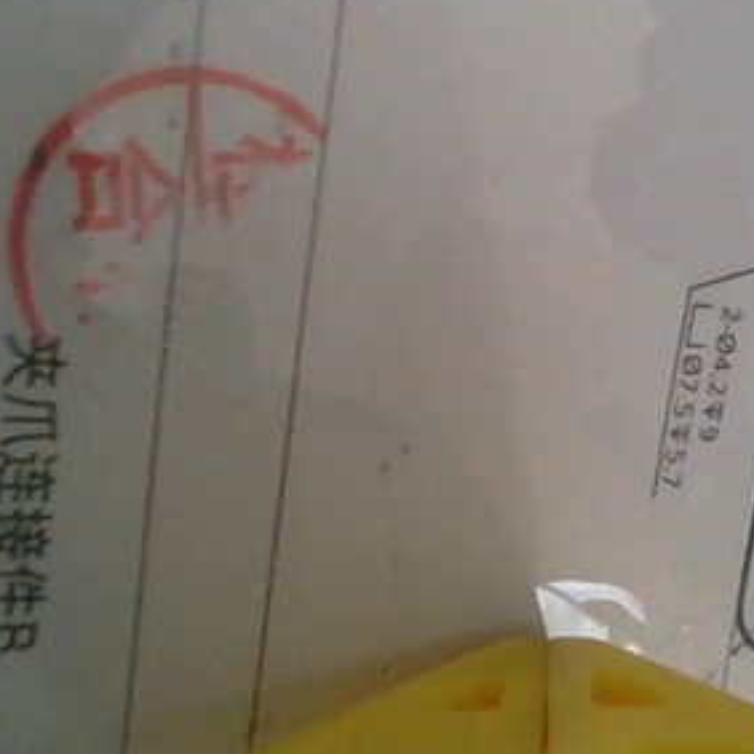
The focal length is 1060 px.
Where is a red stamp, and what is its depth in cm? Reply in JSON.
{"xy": [167, 151], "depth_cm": 7.3}
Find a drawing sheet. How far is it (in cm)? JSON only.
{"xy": [351, 172], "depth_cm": 7.9}
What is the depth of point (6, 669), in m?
0.074
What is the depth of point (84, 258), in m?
0.072
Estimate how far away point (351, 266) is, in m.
0.080
